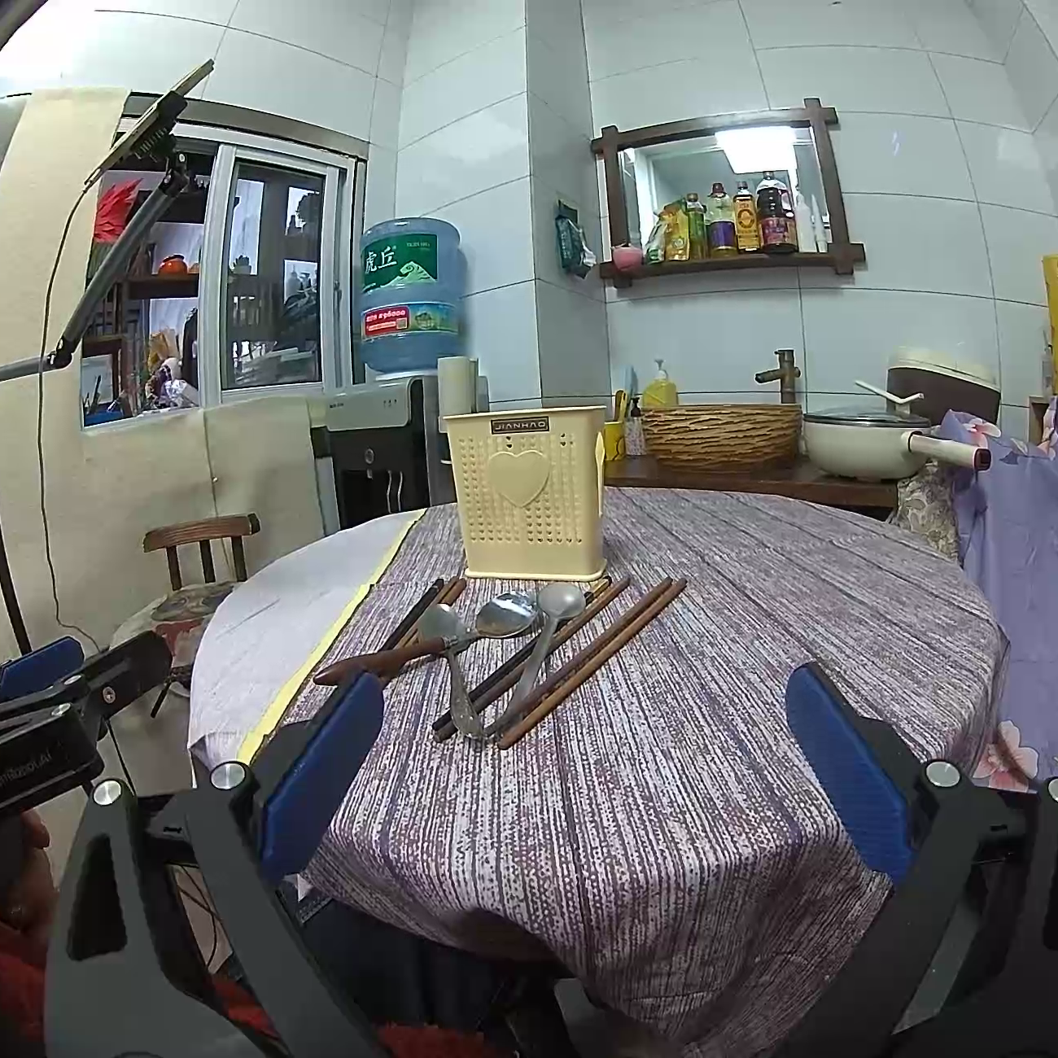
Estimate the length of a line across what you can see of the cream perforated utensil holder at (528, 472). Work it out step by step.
True size ≈ 13.1 cm
Edge pixels: (457, 499), (601, 493)
Size in pixels = √((601 - 457)² + (499 - 493)²) = 144 px
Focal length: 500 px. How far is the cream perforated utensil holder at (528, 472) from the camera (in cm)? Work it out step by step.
Distance from the camera = focal length × true size / size in pixels = 500 × 13.1 / 144 = 45.5 cm
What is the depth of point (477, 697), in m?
0.26
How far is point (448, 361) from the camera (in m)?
0.99
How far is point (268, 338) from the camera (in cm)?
102.6
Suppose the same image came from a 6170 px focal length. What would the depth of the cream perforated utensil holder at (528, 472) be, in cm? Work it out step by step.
Distance from the camera = focal length × true size / size in pixels = 6170 × 13.1 / 144 = 561.3 cm
